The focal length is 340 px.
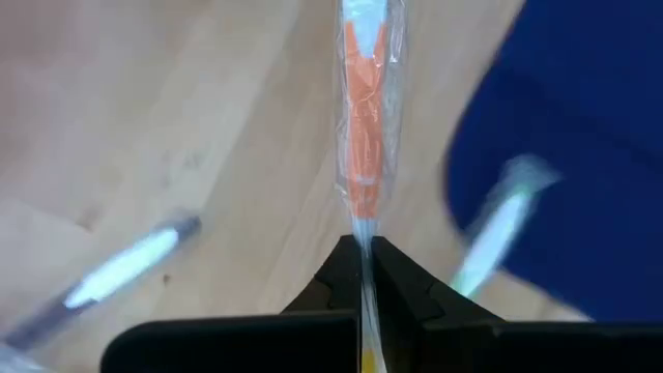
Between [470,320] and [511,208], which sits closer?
[470,320]

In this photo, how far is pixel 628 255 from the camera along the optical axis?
180mm

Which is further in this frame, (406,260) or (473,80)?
(473,80)

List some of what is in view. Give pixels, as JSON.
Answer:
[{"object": "wrapped toothbrush", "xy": [363, 124]}]

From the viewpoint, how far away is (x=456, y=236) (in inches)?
7.05

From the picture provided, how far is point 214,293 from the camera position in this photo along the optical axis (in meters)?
0.173

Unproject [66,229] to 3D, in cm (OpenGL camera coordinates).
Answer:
(-13.8, -2.1, -17.2)

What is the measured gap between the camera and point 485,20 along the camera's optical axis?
0.609ft

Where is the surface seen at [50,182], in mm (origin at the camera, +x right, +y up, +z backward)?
(-148, 4, -173)

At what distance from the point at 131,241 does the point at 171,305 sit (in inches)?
1.53

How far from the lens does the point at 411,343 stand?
6.4 centimetres

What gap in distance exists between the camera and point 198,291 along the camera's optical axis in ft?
0.567

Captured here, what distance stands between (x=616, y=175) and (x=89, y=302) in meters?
0.288

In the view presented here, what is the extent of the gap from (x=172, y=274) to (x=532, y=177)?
198 mm

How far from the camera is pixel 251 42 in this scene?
18.0 cm

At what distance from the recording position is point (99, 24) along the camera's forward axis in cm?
17.8

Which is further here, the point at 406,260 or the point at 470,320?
the point at 406,260

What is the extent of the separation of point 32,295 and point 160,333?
194 millimetres
